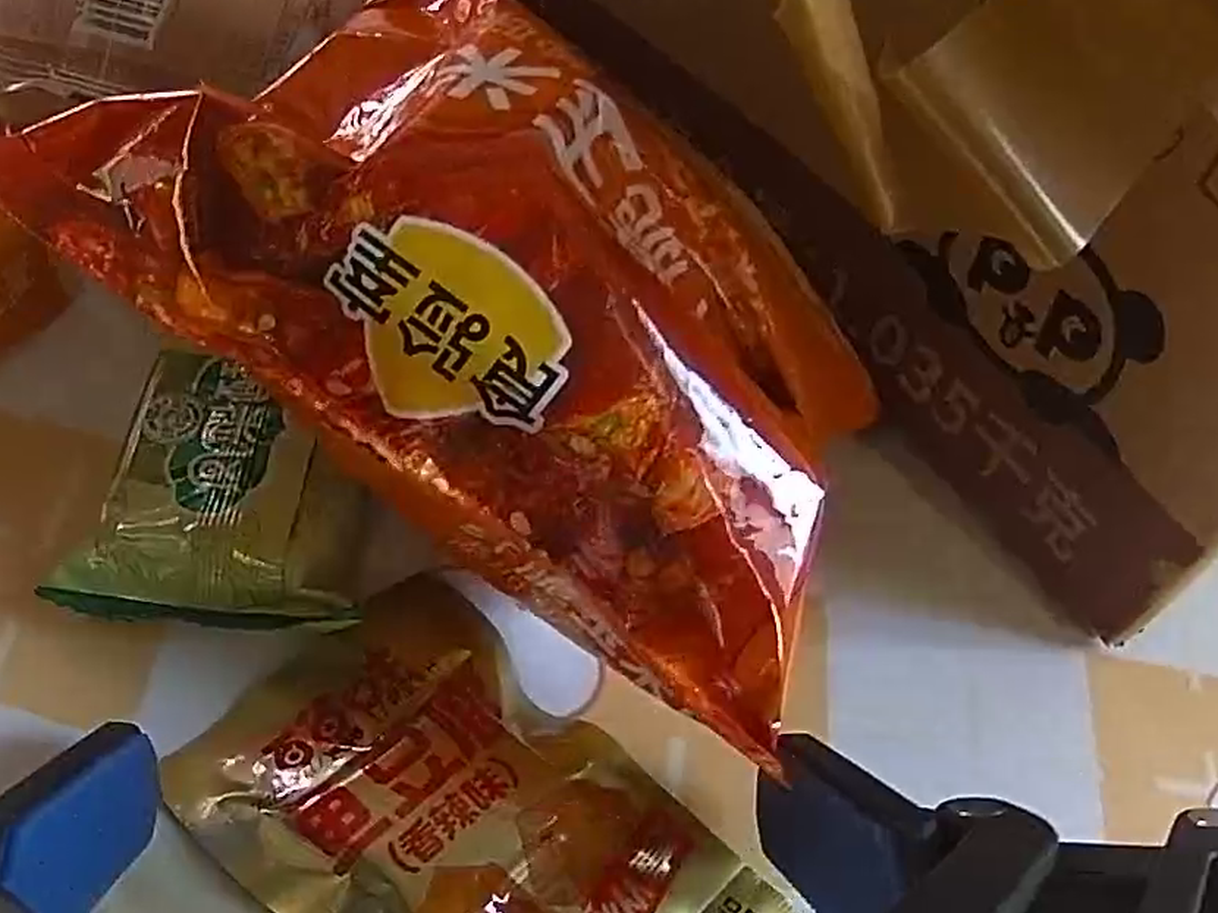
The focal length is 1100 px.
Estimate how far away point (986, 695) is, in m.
0.18
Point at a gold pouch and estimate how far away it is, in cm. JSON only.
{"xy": [524, 865], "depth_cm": 15.2}
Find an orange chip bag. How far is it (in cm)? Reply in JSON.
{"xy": [465, 335], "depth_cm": 13.9}
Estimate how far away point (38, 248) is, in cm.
19.8
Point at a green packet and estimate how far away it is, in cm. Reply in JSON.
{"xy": [209, 496], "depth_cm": 17.2}
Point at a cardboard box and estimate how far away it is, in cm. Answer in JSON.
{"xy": [979, 129], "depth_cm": 10.8}
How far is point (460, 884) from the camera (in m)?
0.15
